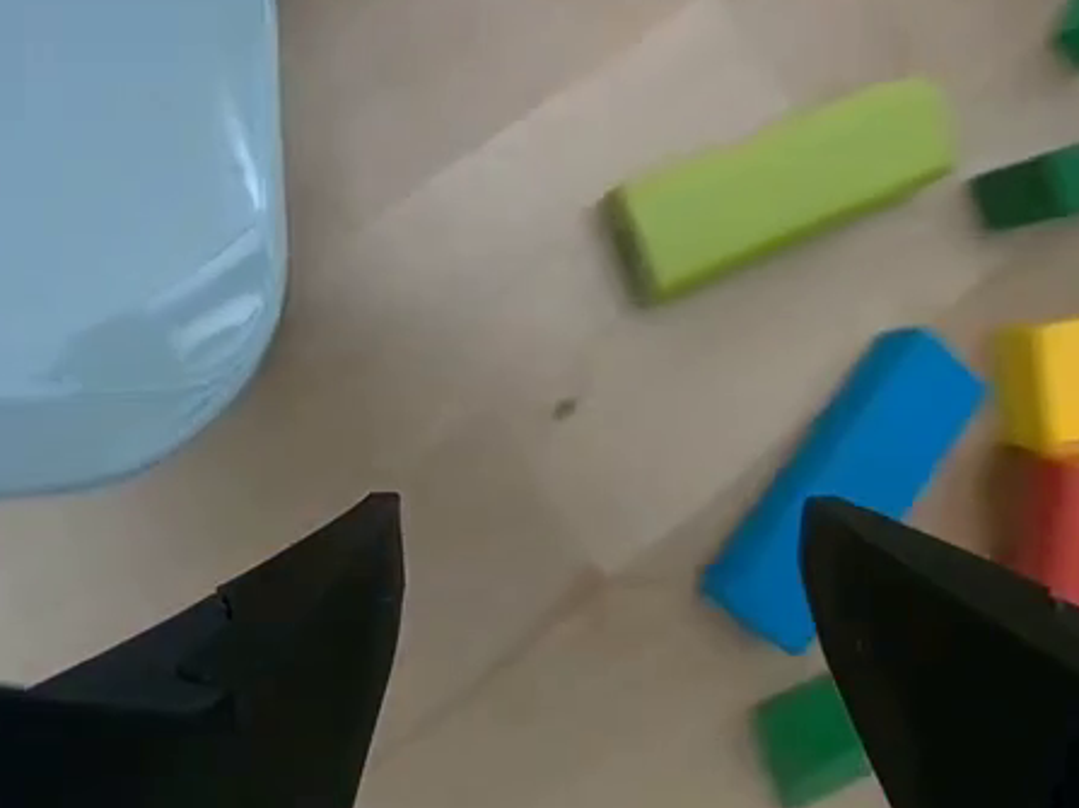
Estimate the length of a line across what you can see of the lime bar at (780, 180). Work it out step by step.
Real size ≈ 2.5 cm
Edges: (760, 131), (805, 240)
Apparent size = √((805 − 760)² + (240 − 131)²) = 118 px
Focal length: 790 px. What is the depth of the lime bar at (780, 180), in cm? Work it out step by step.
Distance from the camera = focal length × real size ÷ apparent size = 790 × 2.5 ÷ 118 = 16.7 cm
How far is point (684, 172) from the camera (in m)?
0.161
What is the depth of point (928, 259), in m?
0.190
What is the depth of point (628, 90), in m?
0.172
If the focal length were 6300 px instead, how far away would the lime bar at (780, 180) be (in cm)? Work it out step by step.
Distance from the camera = focal length × real size ÷ apparent size = 6300 × 2.5 ÷ 118 = 133.5 cm
